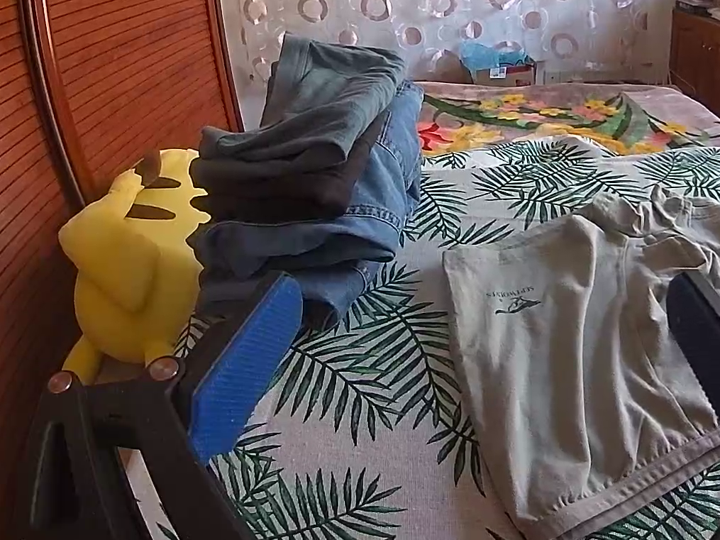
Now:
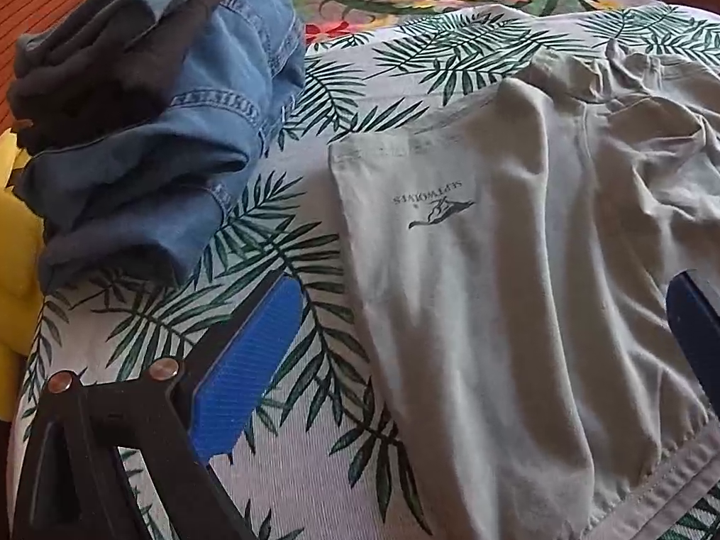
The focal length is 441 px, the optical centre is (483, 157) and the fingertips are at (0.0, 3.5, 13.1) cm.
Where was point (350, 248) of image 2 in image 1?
[456, 323]
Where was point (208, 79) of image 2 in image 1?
[370, 198]
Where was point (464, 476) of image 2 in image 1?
[513, 462]
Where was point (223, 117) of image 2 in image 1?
[383, 227]
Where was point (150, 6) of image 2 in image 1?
[342, 149]
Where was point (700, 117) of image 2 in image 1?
[710, 252]
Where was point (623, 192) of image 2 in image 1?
[641, 304]
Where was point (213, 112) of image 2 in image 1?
[376, 223]
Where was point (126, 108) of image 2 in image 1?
[314, 210]
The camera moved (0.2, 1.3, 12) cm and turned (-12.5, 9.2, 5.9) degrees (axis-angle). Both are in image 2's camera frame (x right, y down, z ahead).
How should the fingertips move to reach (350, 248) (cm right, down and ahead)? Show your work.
In image 1: (456, 323)
Lens distortion: too large to triangulate
Depth ≈ 20.7 cm
Right of the camera ≈ -6.6 cm
Down from the camera ≈ 4.5 cm
Offset = (right, down, depth) - fingertips = (-6.6, 4.5, 20.7) - (0.0, 3.5, 13.1) = (-6.6, 1.0, 7.6) cm
Between the fingers? no
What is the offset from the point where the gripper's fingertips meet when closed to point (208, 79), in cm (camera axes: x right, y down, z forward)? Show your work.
In image 1: (370, 198)
Lens distortion: too large to triangulate
Depth ≈ 18.9 cm
Right of the camera ≈ -14.0 cm
Down from the camera ≈ -3.9 cm
Offset = (right, down, depth) - fingertips = (-14.0, -3.9, 18.9) - (0.0, 3.5, 13.1) = (-14.0, -7.4, 5.8) cm
Between the fingers? no
